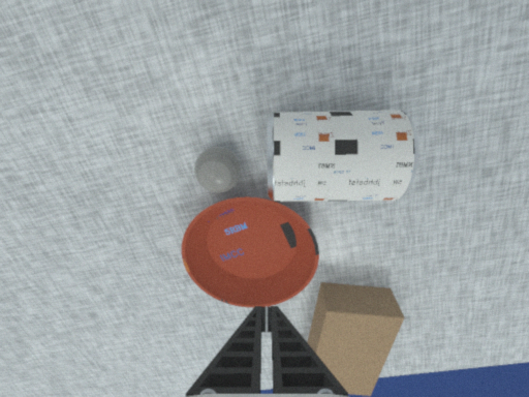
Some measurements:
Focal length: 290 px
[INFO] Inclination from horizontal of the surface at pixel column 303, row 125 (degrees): 60 deg
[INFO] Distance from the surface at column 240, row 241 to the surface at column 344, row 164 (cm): 16 cm
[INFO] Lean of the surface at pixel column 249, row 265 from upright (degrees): 90 deg
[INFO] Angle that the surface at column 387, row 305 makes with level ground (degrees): 90 deg
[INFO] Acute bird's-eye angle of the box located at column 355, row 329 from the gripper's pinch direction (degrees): 85 deg
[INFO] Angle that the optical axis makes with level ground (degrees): 63 deg
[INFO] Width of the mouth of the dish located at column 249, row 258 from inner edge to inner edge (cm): 14 cm
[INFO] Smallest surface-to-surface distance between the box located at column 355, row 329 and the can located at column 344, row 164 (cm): 14 cm
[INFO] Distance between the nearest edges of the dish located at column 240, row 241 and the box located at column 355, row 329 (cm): 3 cm
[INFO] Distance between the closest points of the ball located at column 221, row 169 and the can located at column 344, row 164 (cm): 3 cm
